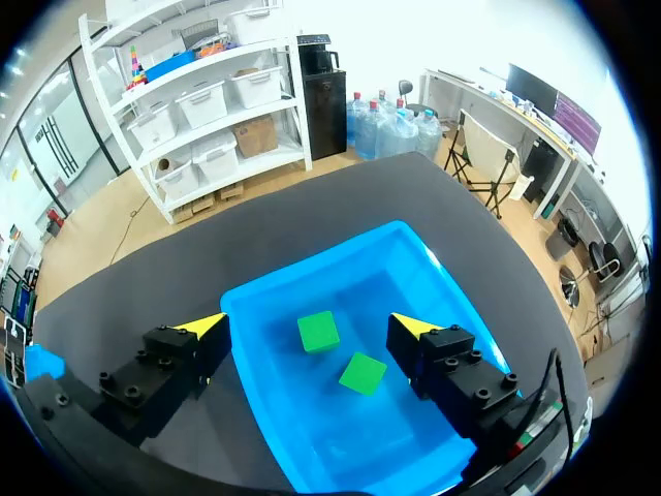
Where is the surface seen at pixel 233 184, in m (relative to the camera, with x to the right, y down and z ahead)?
(-0.591, -0.403, 1.446)

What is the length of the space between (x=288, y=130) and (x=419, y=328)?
72.80 inches

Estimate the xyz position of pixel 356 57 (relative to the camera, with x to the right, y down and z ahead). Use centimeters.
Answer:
(32.6, -149.9, 129.1)

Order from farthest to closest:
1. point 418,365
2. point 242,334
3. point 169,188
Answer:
1. point 169,188
2. point 242,334
3. point 418,365

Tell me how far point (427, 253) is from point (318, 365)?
0.137 m

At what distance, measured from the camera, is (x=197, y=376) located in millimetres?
65

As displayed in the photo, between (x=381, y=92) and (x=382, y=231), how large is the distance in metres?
1.852

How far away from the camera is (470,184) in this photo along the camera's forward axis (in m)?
1.344

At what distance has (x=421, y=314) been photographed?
0.613ft

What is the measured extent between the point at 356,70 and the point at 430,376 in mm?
1989

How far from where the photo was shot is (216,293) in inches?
9.20

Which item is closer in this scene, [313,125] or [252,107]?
[252,107]

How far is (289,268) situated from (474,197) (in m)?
0.333

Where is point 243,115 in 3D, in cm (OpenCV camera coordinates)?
(-42.3, -72.4, 105.8)

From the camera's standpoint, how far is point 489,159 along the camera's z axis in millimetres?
805

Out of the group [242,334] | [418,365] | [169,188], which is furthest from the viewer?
[169,188]

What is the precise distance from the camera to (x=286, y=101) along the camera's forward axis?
1105 millimetres

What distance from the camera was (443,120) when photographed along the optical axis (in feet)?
6.321

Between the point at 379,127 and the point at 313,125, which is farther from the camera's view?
the point at 313,125

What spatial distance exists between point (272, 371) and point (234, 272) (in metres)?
0.128

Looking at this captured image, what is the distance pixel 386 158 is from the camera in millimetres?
369

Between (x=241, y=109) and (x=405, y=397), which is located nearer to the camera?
(x=405, y=397)

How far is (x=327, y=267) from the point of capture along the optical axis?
17.0cm
